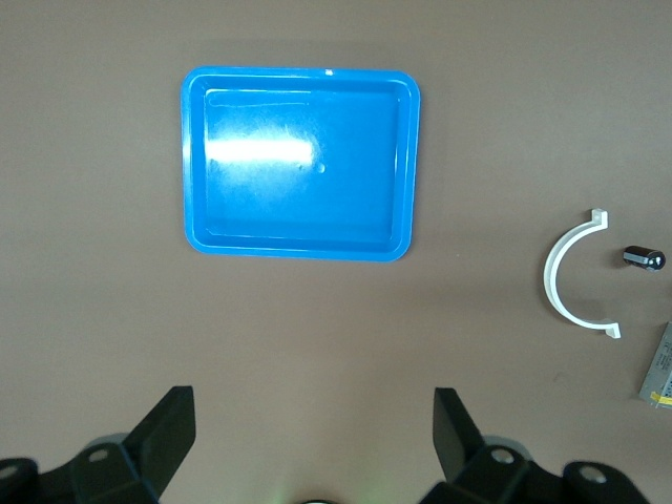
Tell me the width of the blue tray @ x=299, y=160 in the real world. Tell me briefly.

Something like 331 mm.

